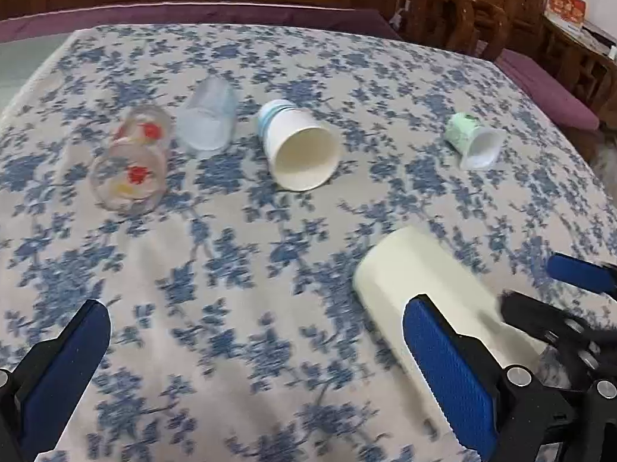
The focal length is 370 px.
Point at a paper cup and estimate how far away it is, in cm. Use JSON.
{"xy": [300, 151], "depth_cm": 34.0}
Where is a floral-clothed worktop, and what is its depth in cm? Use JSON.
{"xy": [199, 299], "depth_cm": 27.1}
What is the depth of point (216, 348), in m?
0.244
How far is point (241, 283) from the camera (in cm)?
28.4
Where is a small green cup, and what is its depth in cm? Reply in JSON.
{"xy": [473, 139], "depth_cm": 38.9}
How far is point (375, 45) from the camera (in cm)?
68.9
